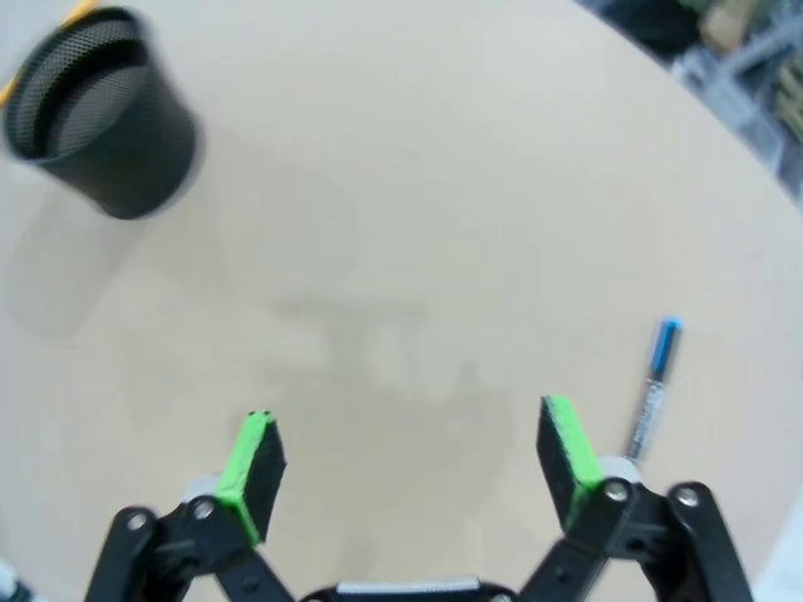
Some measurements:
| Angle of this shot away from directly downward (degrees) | 10 |
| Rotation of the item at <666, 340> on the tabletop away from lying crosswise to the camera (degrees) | 74 |
